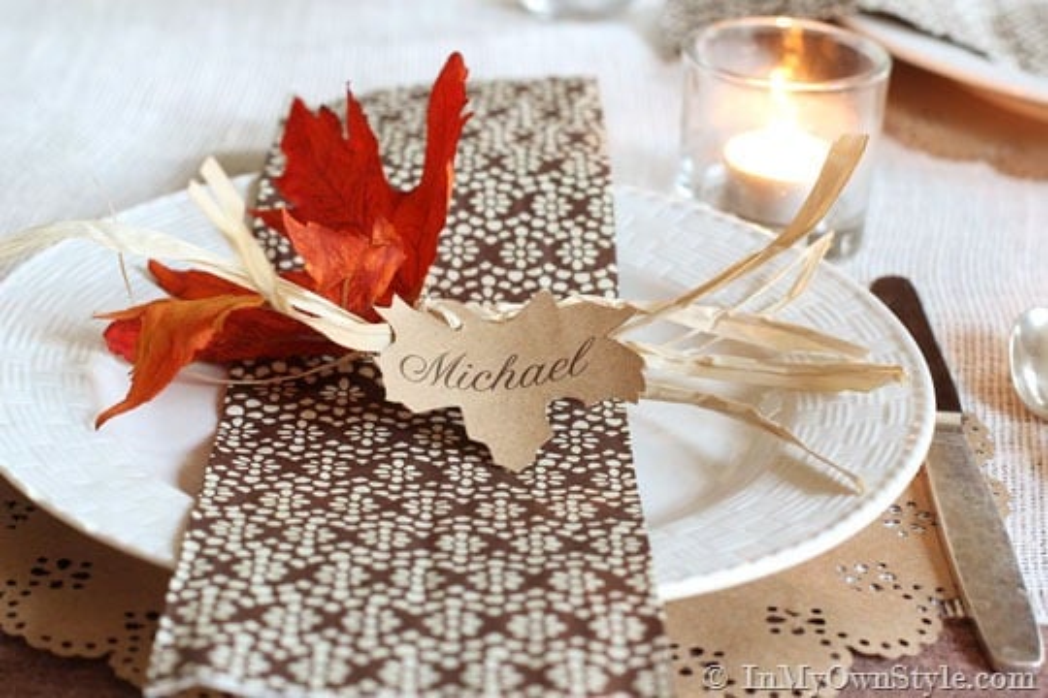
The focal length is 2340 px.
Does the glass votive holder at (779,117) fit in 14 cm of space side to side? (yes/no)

yes

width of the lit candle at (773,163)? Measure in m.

I'd estimate 0.032 m.

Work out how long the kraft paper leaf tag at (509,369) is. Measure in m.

About 0.068 m, I think.

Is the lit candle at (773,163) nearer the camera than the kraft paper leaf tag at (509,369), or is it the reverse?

The kraft paper leaf tag.

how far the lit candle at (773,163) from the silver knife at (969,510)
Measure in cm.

Roughly 20.1 cm in a straight line.

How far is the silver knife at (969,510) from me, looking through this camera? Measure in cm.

Approximately 62.8 cm.

